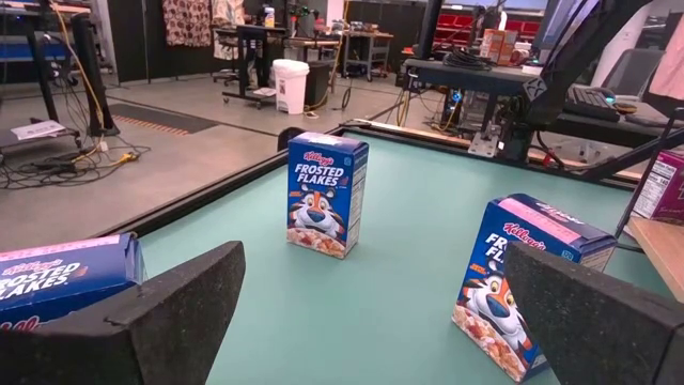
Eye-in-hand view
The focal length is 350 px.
Width-wise, one of the blue boxes comes in at 0.08 metres.
The camera depth at the blue boxes is 0.36 metres.
